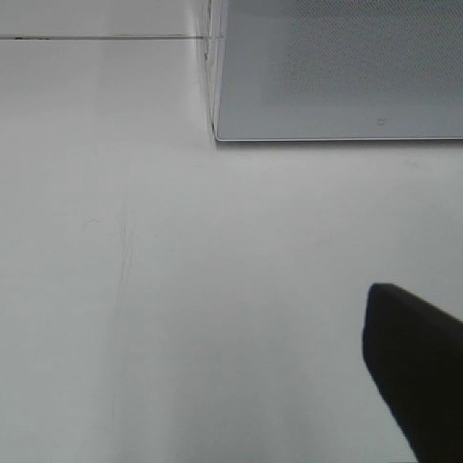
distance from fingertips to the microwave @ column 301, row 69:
40.0 centimetres.
